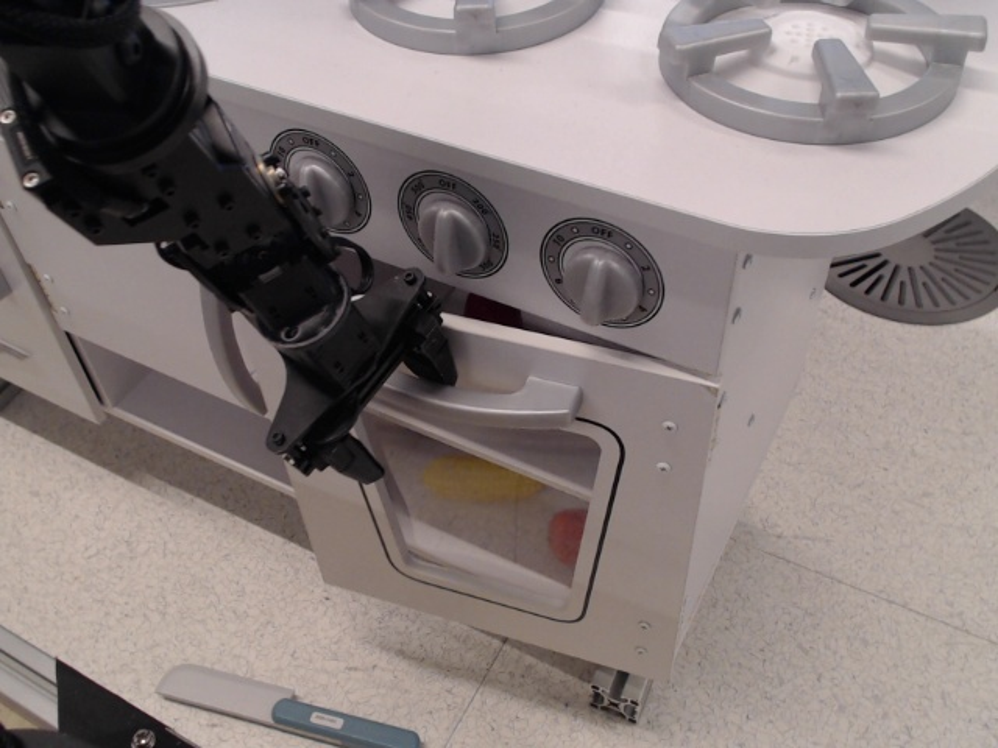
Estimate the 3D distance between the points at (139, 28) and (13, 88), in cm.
3.5
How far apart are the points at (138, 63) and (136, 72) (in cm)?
0.3
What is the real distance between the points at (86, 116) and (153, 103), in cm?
1.7
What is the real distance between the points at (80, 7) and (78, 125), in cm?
3.4
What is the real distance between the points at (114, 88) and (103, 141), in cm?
1.4
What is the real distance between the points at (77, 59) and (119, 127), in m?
0.025
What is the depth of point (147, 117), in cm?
24.5
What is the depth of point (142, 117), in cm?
24.4
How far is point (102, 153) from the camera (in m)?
0.247
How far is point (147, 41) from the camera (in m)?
0.249
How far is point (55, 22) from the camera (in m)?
0.217
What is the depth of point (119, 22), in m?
0.236
